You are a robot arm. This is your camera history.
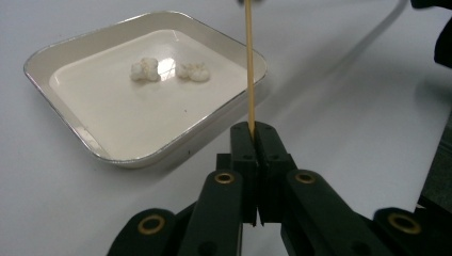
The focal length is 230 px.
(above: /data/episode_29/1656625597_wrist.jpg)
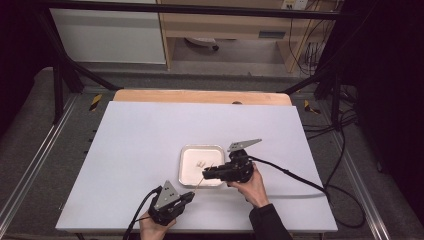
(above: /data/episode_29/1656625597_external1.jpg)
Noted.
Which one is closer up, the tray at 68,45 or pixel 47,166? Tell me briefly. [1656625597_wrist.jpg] Should be pixel 47,166.
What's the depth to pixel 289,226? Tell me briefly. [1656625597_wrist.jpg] 0.068 m.
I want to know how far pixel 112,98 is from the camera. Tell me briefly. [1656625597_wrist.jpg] Estimated at 0.180 m.
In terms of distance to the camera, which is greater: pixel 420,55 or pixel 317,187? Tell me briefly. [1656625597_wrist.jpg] It would be pixel 420,55.
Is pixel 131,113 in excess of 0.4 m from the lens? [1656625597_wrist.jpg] No.
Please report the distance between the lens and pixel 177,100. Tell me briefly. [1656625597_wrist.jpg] Estimated at 0.182 m.
